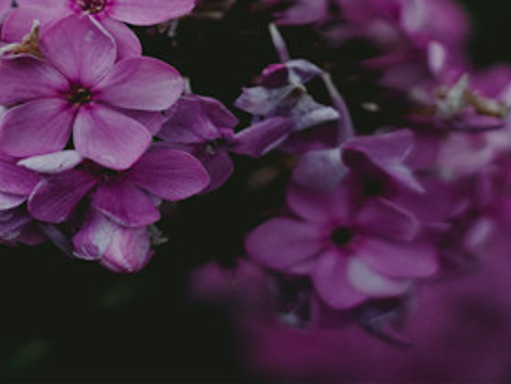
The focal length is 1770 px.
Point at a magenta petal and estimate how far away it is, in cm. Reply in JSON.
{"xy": [396, 258], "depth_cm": 23.0}
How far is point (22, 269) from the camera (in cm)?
24.2
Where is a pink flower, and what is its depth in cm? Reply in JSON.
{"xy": [81, 96], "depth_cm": 21.1}
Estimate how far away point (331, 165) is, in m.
0.22
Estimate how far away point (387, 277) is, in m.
0.23
